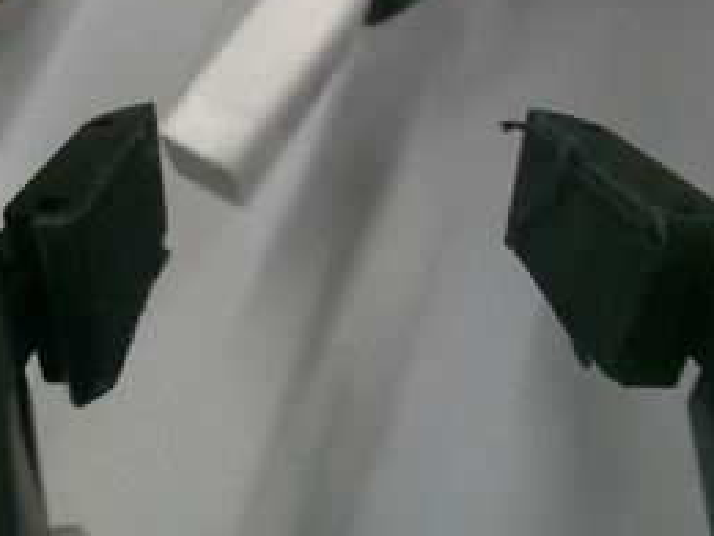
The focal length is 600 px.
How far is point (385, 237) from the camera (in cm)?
16.4
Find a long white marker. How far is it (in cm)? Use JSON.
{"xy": [232, 122], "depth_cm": 11.7}
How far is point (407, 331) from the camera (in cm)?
15.4
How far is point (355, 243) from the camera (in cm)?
16.4
